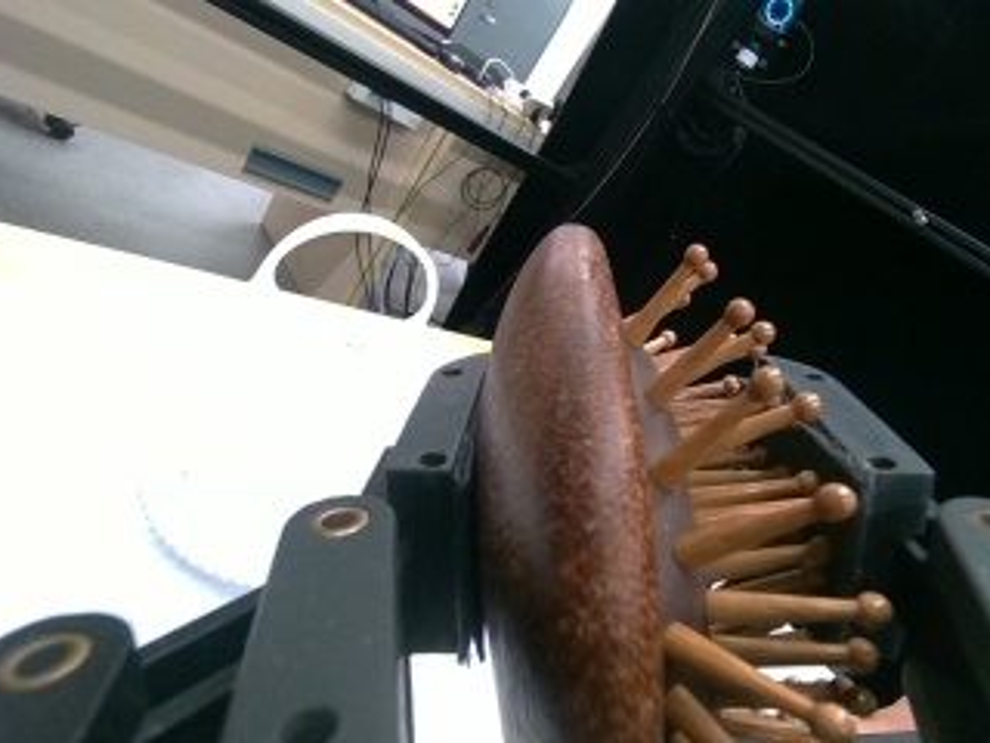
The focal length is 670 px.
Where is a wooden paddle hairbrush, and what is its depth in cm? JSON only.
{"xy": [651, 592], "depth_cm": 6.4}
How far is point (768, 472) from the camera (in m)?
0.094
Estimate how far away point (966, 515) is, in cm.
7.3
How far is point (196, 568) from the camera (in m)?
0.271
